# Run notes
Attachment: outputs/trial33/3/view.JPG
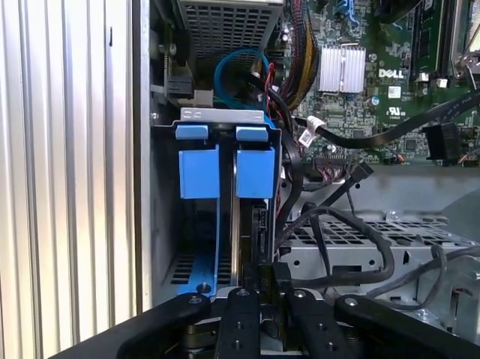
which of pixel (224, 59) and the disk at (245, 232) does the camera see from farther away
pixel (224, 59)

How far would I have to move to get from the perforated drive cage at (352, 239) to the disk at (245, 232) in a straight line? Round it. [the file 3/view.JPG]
approximately 0.12 m

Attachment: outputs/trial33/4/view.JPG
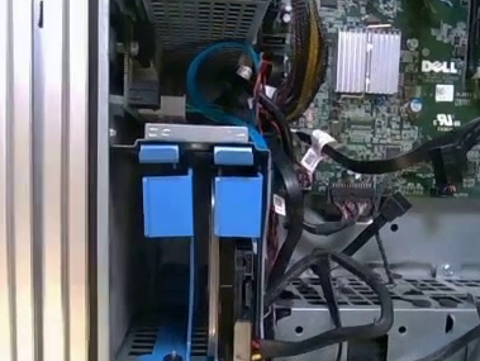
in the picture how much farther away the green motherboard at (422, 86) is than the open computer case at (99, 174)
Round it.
approximately 0.16 m

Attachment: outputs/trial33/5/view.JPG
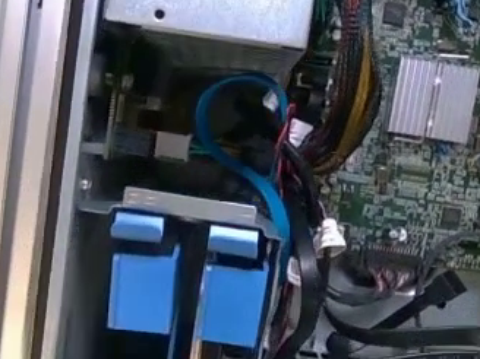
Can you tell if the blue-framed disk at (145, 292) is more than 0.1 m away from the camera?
yes

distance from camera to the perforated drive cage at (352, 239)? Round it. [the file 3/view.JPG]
approximately 0.25 m

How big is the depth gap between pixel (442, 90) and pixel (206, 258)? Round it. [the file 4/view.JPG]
approximately 0.11 m

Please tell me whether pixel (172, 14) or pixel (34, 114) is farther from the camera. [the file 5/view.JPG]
pixel (34, 114)

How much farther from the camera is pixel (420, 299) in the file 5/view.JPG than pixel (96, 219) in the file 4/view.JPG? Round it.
0.11 m

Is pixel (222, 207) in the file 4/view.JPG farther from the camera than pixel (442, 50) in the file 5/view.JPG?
no

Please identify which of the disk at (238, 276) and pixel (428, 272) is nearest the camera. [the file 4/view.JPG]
the disk at (238, 276)

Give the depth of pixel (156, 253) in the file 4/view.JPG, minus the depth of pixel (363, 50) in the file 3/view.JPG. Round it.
0.07 m

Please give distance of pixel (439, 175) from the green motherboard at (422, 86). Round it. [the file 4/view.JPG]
approximately 0.06 m

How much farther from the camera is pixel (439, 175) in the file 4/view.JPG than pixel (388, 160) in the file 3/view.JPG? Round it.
0.06 m

